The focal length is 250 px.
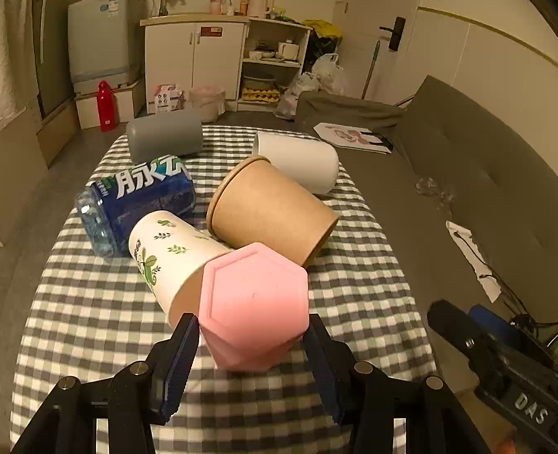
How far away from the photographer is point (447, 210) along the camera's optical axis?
2.728 feet

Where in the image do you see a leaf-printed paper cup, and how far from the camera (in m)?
(168,256), 0.148 m

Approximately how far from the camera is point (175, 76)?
1533mm

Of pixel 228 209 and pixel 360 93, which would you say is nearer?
pixel 228 209

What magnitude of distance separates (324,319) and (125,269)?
18.7 centimetres

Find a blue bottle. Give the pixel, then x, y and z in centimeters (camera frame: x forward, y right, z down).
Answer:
(136,200), at (19.0, -11.9, -2.5)

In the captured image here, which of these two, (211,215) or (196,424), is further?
(211,215)

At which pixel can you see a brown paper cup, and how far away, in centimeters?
(272, 211), 19.1 centimeters

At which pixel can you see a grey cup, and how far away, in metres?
(164, 138), 0.300 metres

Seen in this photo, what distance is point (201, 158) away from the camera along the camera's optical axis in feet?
1.165

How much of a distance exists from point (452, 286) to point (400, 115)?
0.941 m

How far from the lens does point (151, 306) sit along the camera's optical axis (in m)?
0.183

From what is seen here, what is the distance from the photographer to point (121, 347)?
151 mm

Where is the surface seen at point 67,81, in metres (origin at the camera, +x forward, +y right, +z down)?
(1.126, -1.469, -1.149)

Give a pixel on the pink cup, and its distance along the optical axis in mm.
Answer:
(253, 302), 102 mm

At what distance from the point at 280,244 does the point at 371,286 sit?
120mm

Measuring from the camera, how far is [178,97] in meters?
1.571

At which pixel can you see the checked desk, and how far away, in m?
(102, 315), 0.164 m

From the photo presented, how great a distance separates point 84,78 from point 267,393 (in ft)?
6.872

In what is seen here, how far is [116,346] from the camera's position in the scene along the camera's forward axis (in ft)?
0.494

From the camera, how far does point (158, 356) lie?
0.236 feet

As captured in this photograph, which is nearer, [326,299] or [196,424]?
[196,424]

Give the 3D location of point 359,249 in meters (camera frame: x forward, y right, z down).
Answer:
(0.282, 0.094, 0.024)
